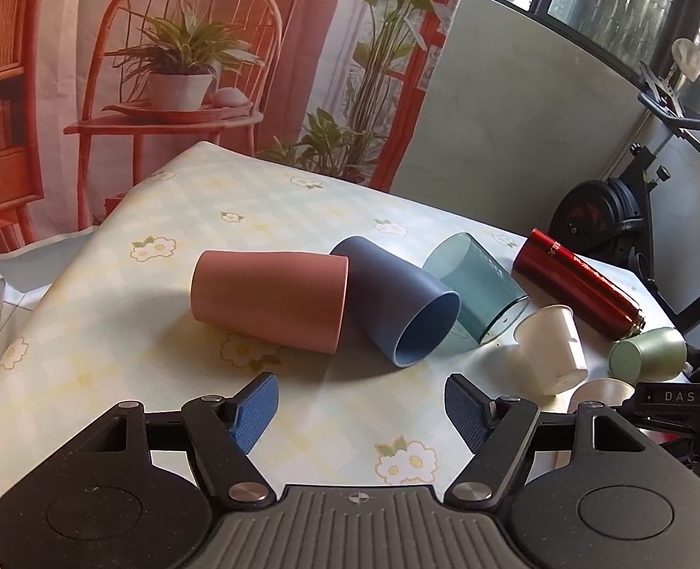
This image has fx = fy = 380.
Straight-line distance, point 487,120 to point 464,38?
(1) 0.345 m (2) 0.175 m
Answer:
(1)
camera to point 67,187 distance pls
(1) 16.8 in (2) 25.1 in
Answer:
(2)
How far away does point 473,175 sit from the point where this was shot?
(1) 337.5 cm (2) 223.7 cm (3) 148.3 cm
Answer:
(3)
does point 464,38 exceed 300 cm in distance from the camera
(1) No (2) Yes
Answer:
(1)
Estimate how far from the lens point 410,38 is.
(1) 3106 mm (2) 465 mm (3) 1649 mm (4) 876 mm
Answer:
(4)
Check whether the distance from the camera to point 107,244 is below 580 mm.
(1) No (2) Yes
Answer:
(2)
